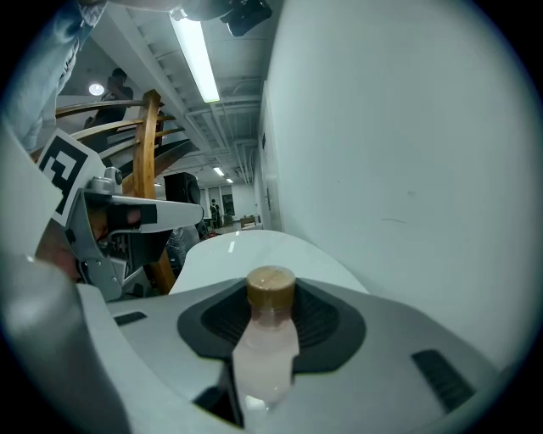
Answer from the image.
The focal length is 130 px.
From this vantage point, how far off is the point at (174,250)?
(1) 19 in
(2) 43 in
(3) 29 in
(2) 43 in
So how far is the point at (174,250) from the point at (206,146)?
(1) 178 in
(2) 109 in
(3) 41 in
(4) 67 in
(4) 67 in
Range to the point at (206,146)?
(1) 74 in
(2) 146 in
(1) 74 in
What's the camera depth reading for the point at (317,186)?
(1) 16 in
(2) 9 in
(1) 16 in
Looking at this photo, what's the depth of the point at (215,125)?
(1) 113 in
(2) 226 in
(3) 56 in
(3) 56 in
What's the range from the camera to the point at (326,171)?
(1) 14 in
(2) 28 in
(1) 14 in
